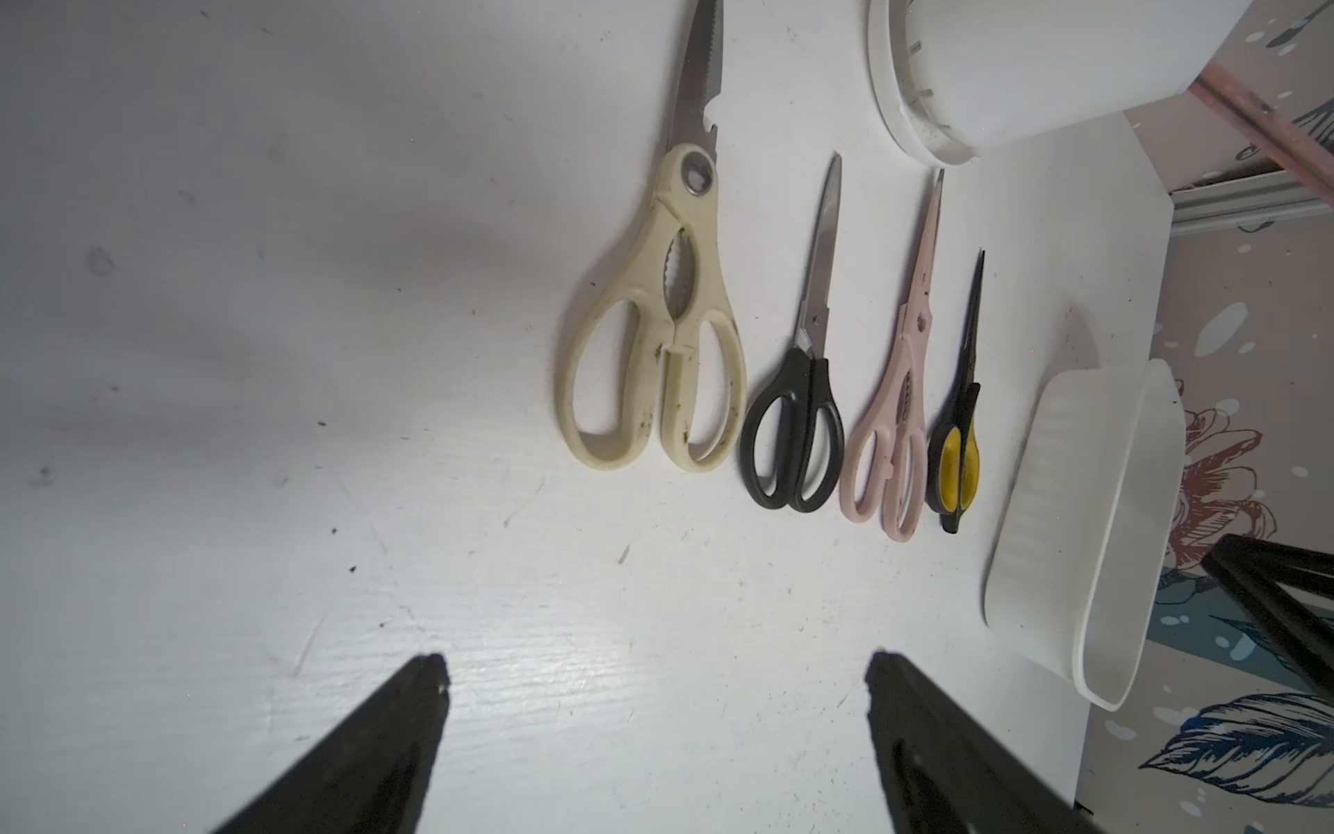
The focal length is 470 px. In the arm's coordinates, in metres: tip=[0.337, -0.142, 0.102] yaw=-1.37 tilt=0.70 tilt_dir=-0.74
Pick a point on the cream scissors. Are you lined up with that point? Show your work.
Cream scissors: pixel (683, 213)
Spot straight below the gripper: (522, 541)
Gap right in the image ~ 0.061 m
Gap up in the image ~ 0.114 m
Image right, in the arm's axes = (cos(yaw), sin(yaw)) = (cos(-1.37), sin(-1.37)) = (0.199, -0.980)
Image up, in the arm's axes = (-sin(yaw), cos(yaw)) = (0.980, 0.199)
Move = gap right * image right + gap up * image up = 0.061 * (0.199, -0.980) + 0.114 * (0.980, 0.199) = (0.124, -0.037) m
New position = tip + move = (0.337, -0.142) + (0.124, -0.037) = (0.461, -0.179) m
Length of the move = sqrt(0.124**2 + (-0.037)**2) = 0.129 m
Lined up (within 0.02 m)? 0.129 >= 0.02, so no
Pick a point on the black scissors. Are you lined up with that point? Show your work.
Black scissors: pixel (952, 453)
Spot straight below the gripper: (522, 541)
Gap right in the image ~ 0.280 m
Gap up in the image ~ 0.006 m
Image right, in the arm's axes = (cos(yaw), sin(yaw)) = (cos(-1.37), sin(-1.37)) = (0.199, -0.980)
Image up, in the arm's axes = (-sin(yaw), cos(yaw)) = (0.980, 0.199)
Move = gap right * image right + gap up * image up = 0.280 * (0.199, -0.980) + 0.006 * (0.980, 0.199) = (0.062, -0.273) m
New position = tip + move = (0.337, -0.142) + (0.062, -0.273) = (0.399, -0.415) m
Length of the move = sqrt(0.062**2 + (-0.273)**2) = 0.280 m
Lined up (within 0.02 m)? 0.280 >= 0.02, so no
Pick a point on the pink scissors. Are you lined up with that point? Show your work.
Pink scissors: pixel (891, 424)
Spot straight below the gripper: (522, 541)
Gap right in the image ~ 0.214 m
Gap up in the image ~ 0.028 m
Image right, in the arm's axes = (cos(yaw), sin(yaw)) = (cos(-1.37), sin(-1.37)) = (0.199, -0.980)
Image up, in the arm's axes = (-sin(yaw), cos(yaw)) = (0.980, 0.199)
Move = gap right * image right + gap up * image up = 0.214 * (0.199, -0.980) + 0.028 * (0.980, 0.199) = (0.070, -0.204) m
New position = tip + move = (0.337, -0.142) + (0.070, -0.204) = (0.407, -0.346) m
Length of the move = sqrt(0.070**2 + (-0.204)**2) = 0.216 m
Lined up (within 0.02 m)? 0.216 >= 0.02, so no
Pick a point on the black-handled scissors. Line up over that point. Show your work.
Black-handled scissors: pixel (799, 389)
Spot straight below the gripper: (522, 541)
Gap right in the image ~ 0.132 m
Gap up in the image ~ 0.049 m
Image right, in the arm's axes = (cos(yaw), sin(yaw)) = (cos(-1.37), sin(-1.37)) = (0.199, -0.980)
Image up, in the arm's axes = (-sin(yaw), cos(yaw)) = (0.980, 0.199)
Move = gap right * image right + gap up * image up = 0.132 * (0.199, -0.980) + 0.049 * (0.980, 0.199) = (0.074, -0.120) m
New position = tip + move = (0.337, -0.142) + (0.074, -0.120) = (0.411, -0.262) m
Length of the move = sqrt(0.074**2 + (-0.120)**2) = 0.141 m
Lined up before the move (within 0.02 m)? 0.141 >= 0.02, so no
